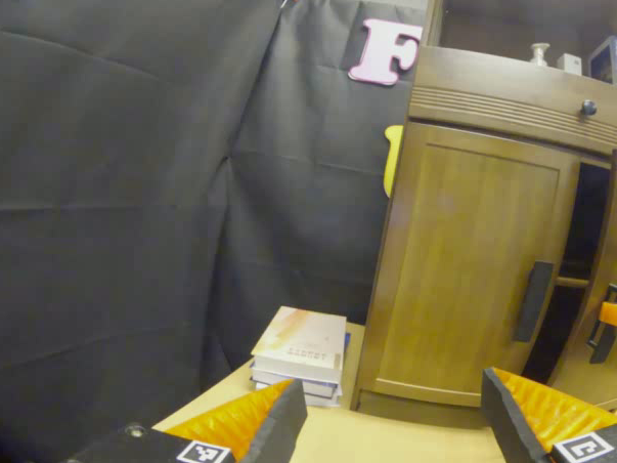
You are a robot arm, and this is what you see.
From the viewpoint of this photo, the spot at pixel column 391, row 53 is 97.7 centimeters away.
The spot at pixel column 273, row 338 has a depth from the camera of 63.2 centimeters.
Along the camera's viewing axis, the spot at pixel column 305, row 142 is 105.0 centimeters out.
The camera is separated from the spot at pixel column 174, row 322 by 90.0 centimeters.
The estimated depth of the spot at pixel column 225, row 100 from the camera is 96.7 centimeters.
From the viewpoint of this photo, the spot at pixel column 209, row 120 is 93.1 centimeters away.
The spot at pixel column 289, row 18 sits 102.9 centimeters from the camera.
